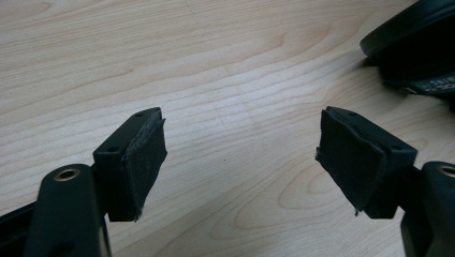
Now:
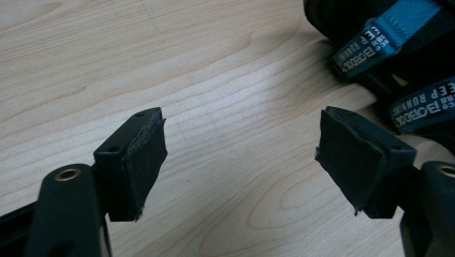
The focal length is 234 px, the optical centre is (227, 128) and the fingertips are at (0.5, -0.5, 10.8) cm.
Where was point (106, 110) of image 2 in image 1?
[151, 92]
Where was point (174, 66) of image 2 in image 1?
[213, 58]
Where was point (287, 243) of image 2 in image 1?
[313, 223]
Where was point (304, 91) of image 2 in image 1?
[333, 89]
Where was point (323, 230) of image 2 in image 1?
[347, 215]
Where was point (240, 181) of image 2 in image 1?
[272, 164]
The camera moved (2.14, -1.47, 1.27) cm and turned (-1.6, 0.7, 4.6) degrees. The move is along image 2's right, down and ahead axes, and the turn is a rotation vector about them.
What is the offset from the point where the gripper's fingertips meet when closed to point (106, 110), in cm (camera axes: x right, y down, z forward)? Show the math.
Match in image 1: (151, 92)
Lens distortion: small
With the camera's turn undone = (151, 92) rotated by (1.6, -0.7, -4.6) degrees = (145, 92)
Shift in x = 145 − 106 = 39 px
Pixels from centre = 145 − 227 = -82 px
Depth = (focal length × move right − pixels from centre × move ahead) ÷ shift = (234 × 2.14 − (-82) × 1.27) ÷ 39 = (500.76 − (-104.14)) ÷ 39 = 604.9 ÷ 39 = 15.5 cm
Right of the camera = (x − centre x) × depth ÷ focal length = (106 − 227) × 15.5 ÷ 234 = -8.0 cm
Down from the camera = (y − centre y) × depth ÷ focal length = (110 − 128) × 15.5 ÷ 234 = -1.2 cm
Offset = (right, down, depth) − fingertips = (-8.0, -1.2, 15.5) − (0.5, -0.5, 10.8) = (-8.5, -0.7, 4.7) cm
Would the fingertips close on that exact spot? no
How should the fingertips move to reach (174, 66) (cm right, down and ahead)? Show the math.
Match in image 1: (213, 58)
Lens distortion: small
With the camera's turn undone = (213, 58) rotated by (1.6, -0.7, -4.6) degrees = (204, 52)
Shift in x = 204 − 174 = 30 px
Pixels from centre = 204 − 227 = -23 px
Depth = (focal length × move right − pixels from centre × move ahead) ÷ shift = (234 × 2.14 − (-23) × 1.27) ÷ 30 = (500.76 − (-29.21)) ÷ 30 = 529.97 ÷ 30 = 17.7 cm
Right of the camera = (x − centre x) × depth ÷ focal length = (174 − 227) × 17.7 ÷ 234 = -4.0 cm
Down from the camera = (y − centre y) × depth ÷ focal length = (66 − 128) × 17.7 ÷ 234 = -4.7 cm
Offset = (right, down, depth) − fingertips = (-4.0, -4.7, 17.7) − (0.5, -0.5, 10.8) = (-4.5, -4.2, 6.9) cm
Would the fingertips close on that exact spot? no
